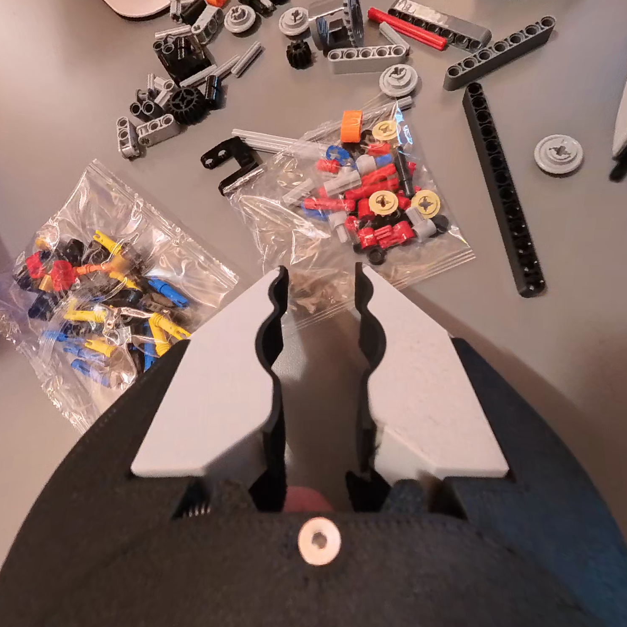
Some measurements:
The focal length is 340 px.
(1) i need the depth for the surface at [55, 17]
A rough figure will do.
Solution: 231 millimetres
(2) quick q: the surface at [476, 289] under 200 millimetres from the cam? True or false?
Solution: true
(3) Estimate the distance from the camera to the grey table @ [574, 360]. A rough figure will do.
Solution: 129 millimetres
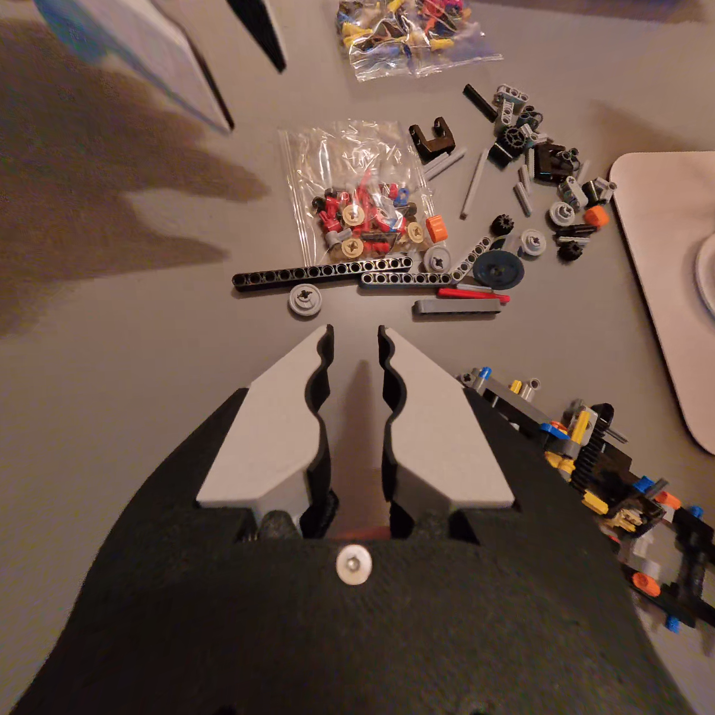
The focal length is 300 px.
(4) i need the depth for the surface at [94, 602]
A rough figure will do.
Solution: 48 millimetres
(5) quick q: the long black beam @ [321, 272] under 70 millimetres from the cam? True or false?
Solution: false
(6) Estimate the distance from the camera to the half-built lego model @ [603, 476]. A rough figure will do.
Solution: 173 millimetres
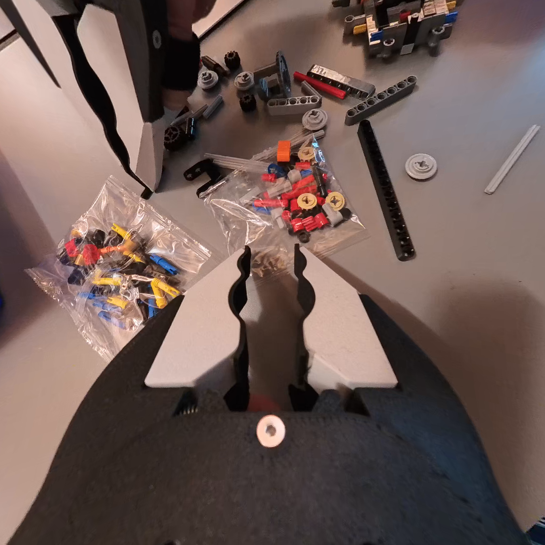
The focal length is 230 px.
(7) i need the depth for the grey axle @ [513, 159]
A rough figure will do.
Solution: 143 millimetres
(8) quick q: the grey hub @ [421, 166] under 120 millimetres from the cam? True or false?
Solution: false
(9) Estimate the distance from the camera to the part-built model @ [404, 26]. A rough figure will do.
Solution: 162 millimetres
